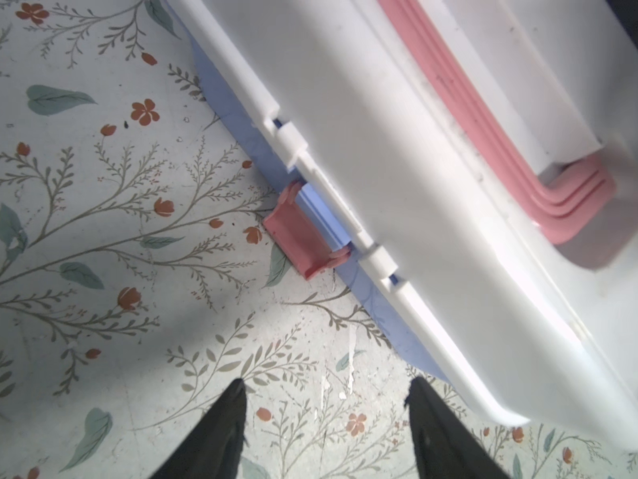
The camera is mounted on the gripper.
Pixel (304,391) sits 176 millimeters from the camera.
In camera coordinates, pixel (14,69) has a depth of 163 millimeters.
Measured in 3D, the distance from pixel (503,229) to pixel (529,431) is 242 millimeters.
Depth-wise, of pixel (289,334) and pixel (503,229), the nearer is pixel (503,229).
The camera is separated from pixel (548,221) by 81 millimeters.
The camera is separated from pixel (529,431) by 216 millimeters.
